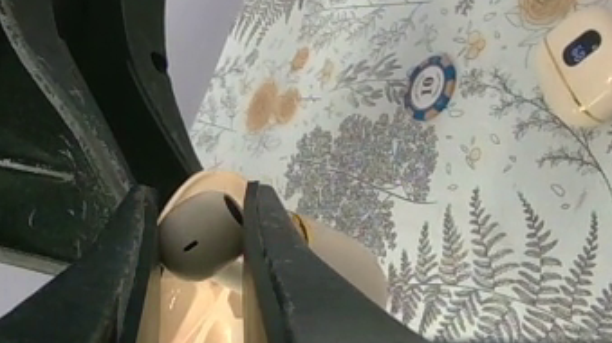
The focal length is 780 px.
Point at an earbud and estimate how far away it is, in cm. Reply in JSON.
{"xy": [201, 226], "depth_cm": 13.9}
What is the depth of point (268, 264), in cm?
10.1
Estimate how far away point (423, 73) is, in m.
0.468
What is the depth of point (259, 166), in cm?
61.0
